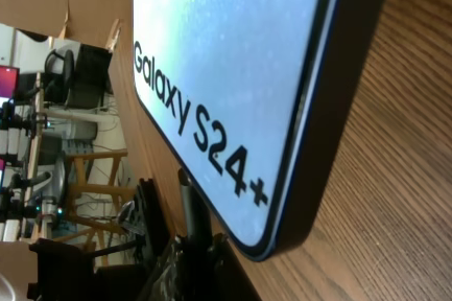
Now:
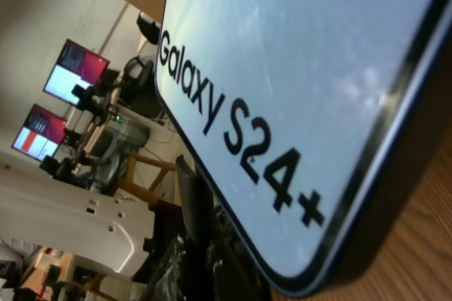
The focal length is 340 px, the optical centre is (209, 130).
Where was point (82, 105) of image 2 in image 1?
[5, 124]
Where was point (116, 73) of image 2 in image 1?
[33, 77]
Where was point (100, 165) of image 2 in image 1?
[42, 181]
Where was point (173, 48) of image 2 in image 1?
moved
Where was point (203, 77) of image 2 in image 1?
moved
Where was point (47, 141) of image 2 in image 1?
out of view
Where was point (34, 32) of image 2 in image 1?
out of view
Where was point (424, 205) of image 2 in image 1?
hidden
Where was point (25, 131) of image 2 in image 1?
out of view
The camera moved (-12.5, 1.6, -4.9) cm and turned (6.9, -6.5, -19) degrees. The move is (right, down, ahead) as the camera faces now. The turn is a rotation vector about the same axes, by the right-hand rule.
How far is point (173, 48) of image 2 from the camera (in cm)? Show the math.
Same point in image 1: it moved, so can't triangulate
Estimated depth ~ 8.0 cm
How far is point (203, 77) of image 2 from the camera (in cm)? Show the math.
Same point in image 1: it moved, so can't triangulate
Estimated depth ~ 6.4 cm
